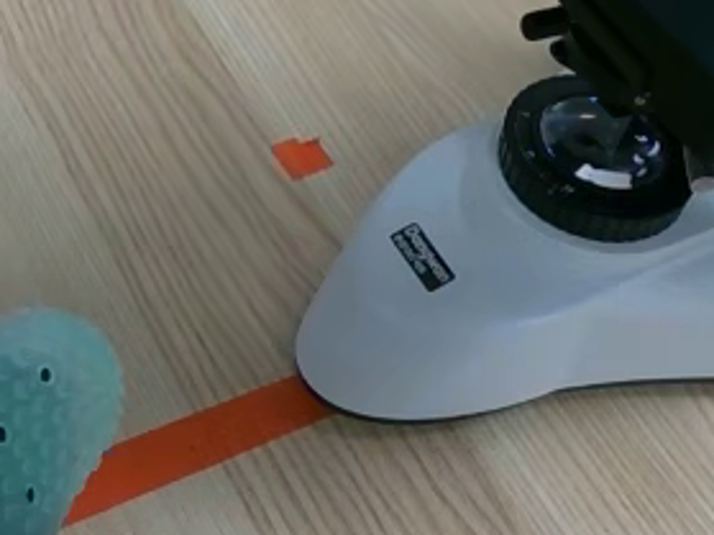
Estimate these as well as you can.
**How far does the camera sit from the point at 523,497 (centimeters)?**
Around 32.6 cm

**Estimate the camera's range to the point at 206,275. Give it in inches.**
Around 14.6 in

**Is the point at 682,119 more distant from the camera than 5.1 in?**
Yes

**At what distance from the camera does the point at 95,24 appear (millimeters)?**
Around 445 mm

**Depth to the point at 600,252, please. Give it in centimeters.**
Around 30.4 cm

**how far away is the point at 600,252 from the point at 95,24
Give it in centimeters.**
Around 24.6 cm

